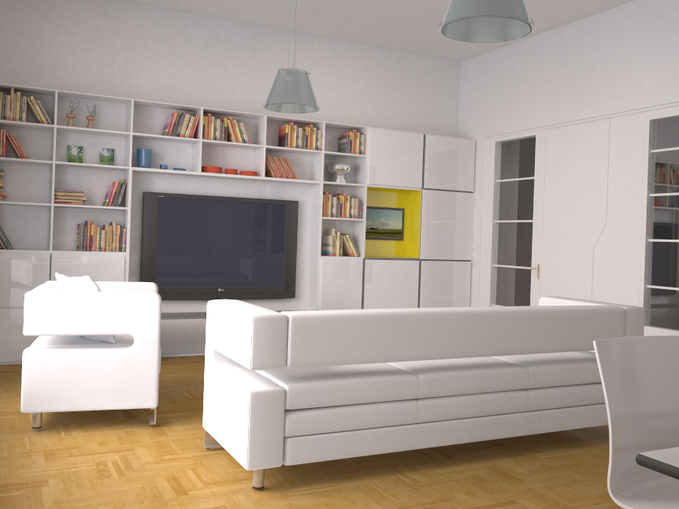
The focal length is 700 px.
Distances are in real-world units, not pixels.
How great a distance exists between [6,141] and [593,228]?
5.59 metres

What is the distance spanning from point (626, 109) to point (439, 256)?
9.09ft

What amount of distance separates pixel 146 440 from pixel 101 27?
4469 millimetres

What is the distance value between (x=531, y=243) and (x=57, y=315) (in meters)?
6.49

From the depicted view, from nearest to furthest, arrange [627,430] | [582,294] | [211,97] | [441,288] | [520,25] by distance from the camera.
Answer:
1. [627,430]
2. [520,25]
3. [582,294]
4. [211,97]
5. [441,288]

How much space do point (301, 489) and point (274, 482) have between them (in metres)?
0.16

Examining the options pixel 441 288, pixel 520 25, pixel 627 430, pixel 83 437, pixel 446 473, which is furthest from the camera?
pixel 441 288

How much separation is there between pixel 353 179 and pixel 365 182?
10.8 inches

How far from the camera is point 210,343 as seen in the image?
3.88 metres

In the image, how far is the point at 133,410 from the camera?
485 centimetres

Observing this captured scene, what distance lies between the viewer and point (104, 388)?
431cm

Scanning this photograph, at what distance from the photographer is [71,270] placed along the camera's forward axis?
651 centimetres

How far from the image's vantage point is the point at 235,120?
7.19 m

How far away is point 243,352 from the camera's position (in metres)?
3.37

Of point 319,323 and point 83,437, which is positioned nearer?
point 319,323

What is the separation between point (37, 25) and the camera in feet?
21.8

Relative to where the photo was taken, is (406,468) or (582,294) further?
(582,294)

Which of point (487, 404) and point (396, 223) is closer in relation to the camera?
point (487, 404)

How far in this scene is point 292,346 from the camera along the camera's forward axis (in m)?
3.36

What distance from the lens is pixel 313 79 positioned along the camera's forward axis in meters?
7.89

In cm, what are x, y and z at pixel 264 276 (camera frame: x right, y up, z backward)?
(-81, -23, -754)

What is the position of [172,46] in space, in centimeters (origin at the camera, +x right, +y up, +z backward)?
(-172, 215, -720)

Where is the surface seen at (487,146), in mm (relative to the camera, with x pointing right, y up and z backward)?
(1761, 1275, -8201)
